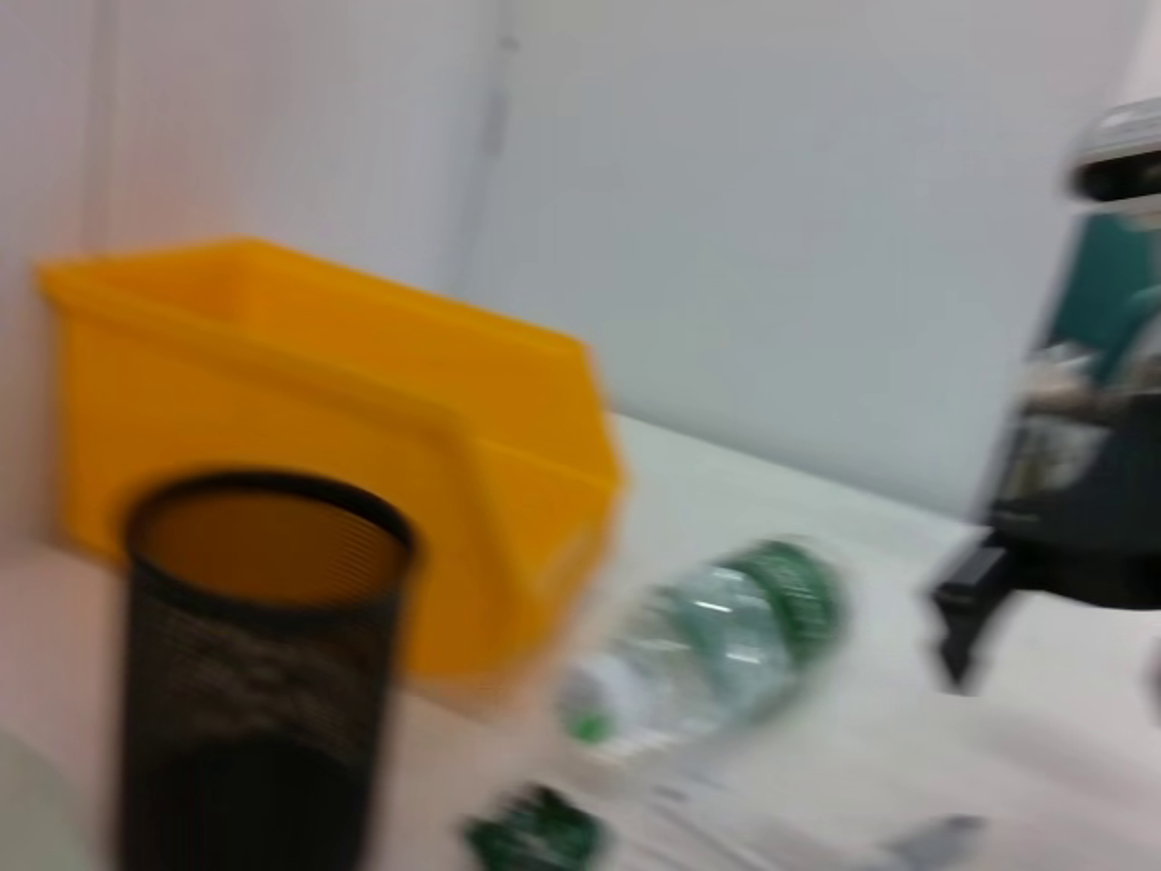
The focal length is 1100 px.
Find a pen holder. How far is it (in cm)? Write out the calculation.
Pixel: (260, 681)
Edge pixels: (124, 668), (392, 678)
Apparent size = √((392 - 124)² + (678 - 668)²) = 268 px
Actual size ≈ 7.0 cm
Depth = focal length · actual size / apparent size = 1100 · 7.0 / 268 = 28.7 cm
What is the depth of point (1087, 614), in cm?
65.4
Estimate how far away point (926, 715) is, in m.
0.500
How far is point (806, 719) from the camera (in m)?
0.476
